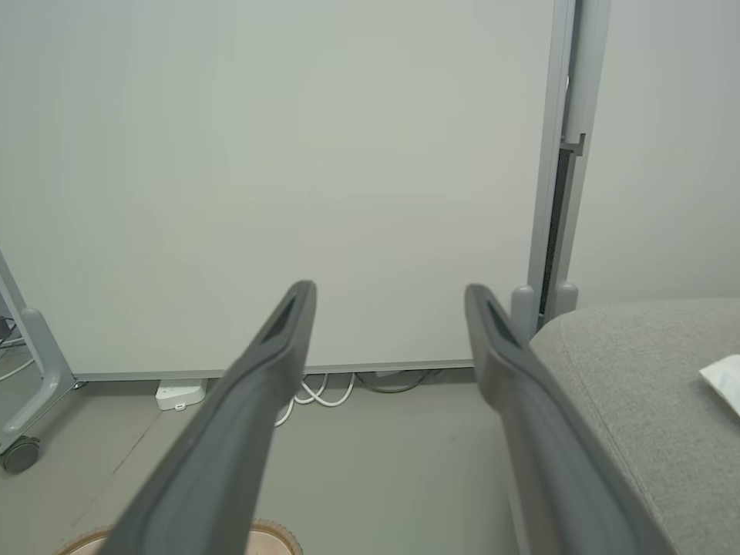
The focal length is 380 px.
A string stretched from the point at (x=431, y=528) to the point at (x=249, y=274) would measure 50.4 cm.
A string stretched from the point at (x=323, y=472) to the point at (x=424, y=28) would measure 70.7 cm.
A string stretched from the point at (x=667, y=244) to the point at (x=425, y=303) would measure 43.7 cm.
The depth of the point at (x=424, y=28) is 50.7 cm.
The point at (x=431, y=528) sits 54.4 cm from the camera.
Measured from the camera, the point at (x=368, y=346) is 74.5 cm away.
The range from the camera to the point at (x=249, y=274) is 69.0 cm.
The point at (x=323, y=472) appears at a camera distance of 64.9 cm.
